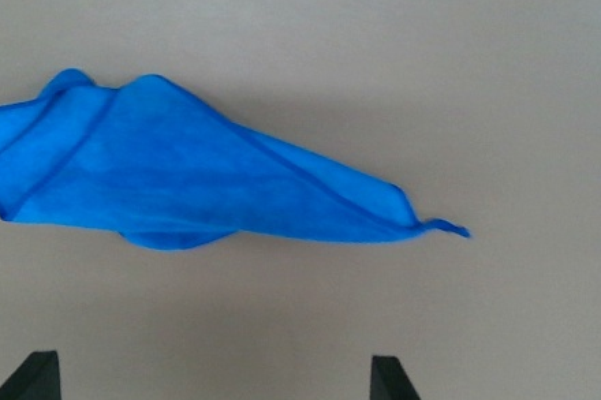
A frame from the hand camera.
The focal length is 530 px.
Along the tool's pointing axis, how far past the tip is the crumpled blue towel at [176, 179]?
27.2 centimeters

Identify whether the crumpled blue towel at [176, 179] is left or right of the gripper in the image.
left

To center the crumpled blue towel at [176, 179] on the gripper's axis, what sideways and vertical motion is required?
left by 5.0 centimeters, up by 2.4 centimeters

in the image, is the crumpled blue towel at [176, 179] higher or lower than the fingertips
higher

